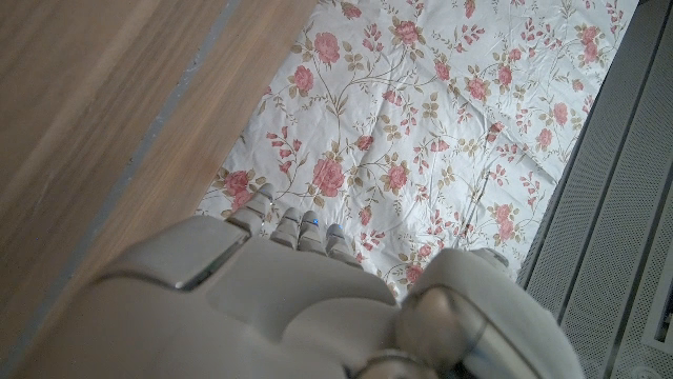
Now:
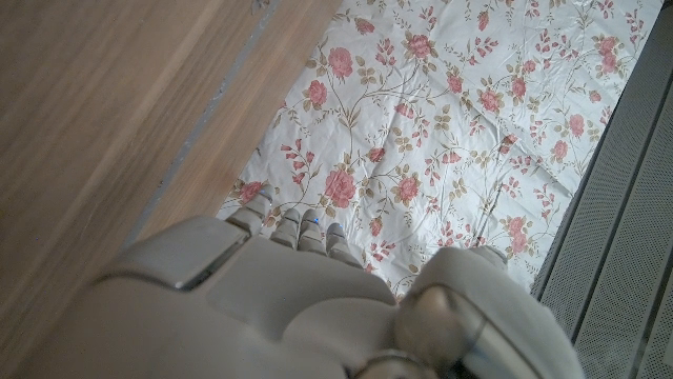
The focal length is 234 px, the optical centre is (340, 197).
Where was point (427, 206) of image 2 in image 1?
[416, 195]
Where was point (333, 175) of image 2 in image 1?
[321, 163]
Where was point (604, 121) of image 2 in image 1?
[586, 110]
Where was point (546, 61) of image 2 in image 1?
[531, 50]
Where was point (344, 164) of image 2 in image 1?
[332, 153]
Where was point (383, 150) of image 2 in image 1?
[371, 138]
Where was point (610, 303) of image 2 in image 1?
[592, 288]
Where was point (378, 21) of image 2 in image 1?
[364, 6]
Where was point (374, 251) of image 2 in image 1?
[364, 240]
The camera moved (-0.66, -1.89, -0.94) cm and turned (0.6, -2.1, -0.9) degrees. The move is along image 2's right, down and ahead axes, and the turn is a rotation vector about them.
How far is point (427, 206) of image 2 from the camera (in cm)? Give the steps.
In image 1: (416, 195)
Lens distortion: small
With the camera's turn undone = (416, 195) rotated by (-0.6, 2.1, 0.9) degrees = (426, 199)
Disparity in y = 199 - 206 = -7 px, too small to triangulate
Depth ~ 61.3 cm
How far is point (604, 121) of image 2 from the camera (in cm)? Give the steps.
In image 1: (586, 110)
Lens distortion: small
With the camera's turn undone = (586, 110) rotated by (-0.6, 2.1, 0.9) degrees = (605, 113)
Disparity in y = 113 - 121 = -8 px, too small to triangulate
Depth ~ 71.4 cm
